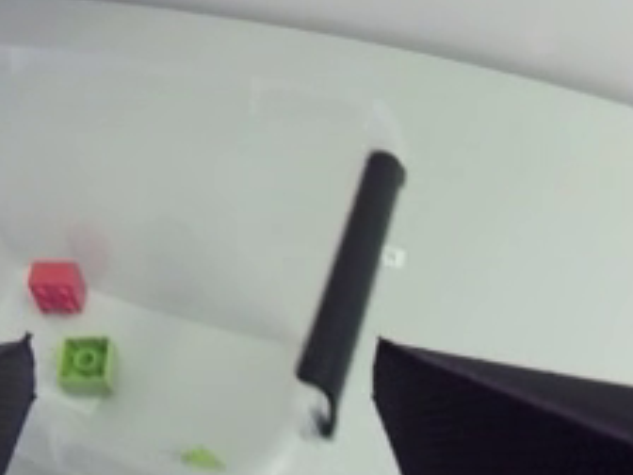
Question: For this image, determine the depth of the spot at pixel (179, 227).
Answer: I'd estimate 14.1 in.

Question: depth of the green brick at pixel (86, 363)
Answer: 14.6 in from the camera.

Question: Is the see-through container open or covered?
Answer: Open at the top

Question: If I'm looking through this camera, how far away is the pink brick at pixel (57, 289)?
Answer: The pink brick at pixel (57, 289) sits about 15.5 in away.

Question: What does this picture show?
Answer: A see-through plastic bin with a black handle sits on a pale surface, with a few small toy pieces in view and dark gripper fingers at the edges.

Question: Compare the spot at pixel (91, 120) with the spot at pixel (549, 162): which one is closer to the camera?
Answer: Going with the spot at pixel (91, 120).

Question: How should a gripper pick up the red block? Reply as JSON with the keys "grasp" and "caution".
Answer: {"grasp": "pinch two opposite sides from above", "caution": "avoid hitting the container wall"}

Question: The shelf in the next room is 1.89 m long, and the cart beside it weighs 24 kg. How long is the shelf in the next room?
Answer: 1.89 m

